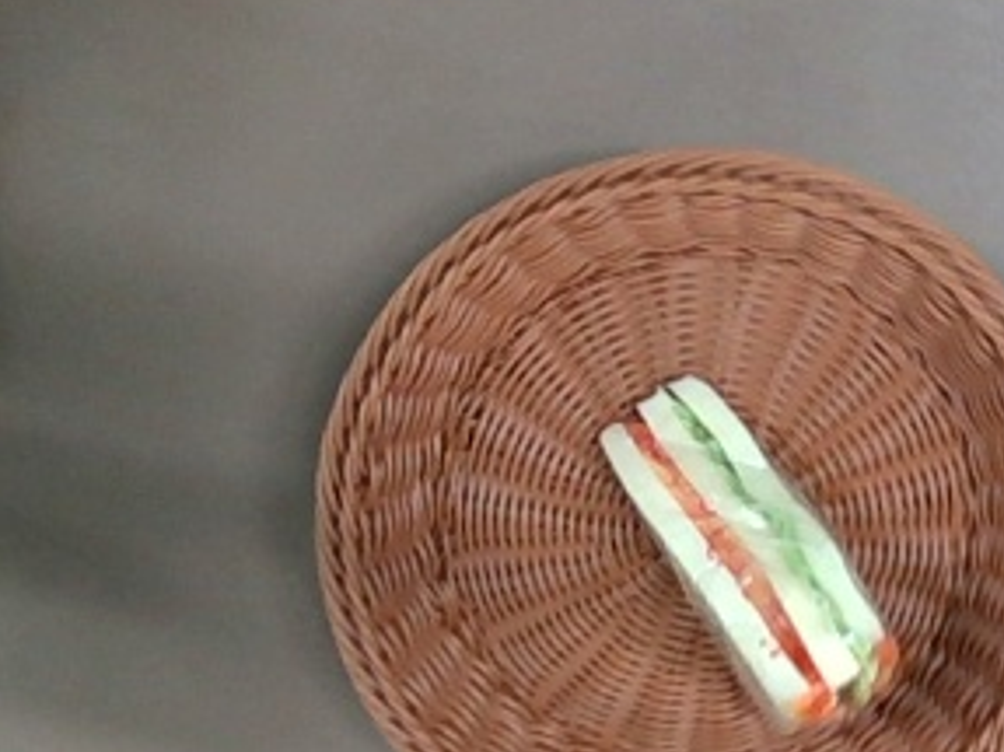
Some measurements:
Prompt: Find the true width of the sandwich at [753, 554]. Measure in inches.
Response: 2.0 in

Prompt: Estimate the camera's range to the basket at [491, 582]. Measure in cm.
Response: 56.5 cm

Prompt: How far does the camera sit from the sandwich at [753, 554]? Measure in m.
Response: 0.476 m

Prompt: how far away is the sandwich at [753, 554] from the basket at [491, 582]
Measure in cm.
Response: 13.7 cm

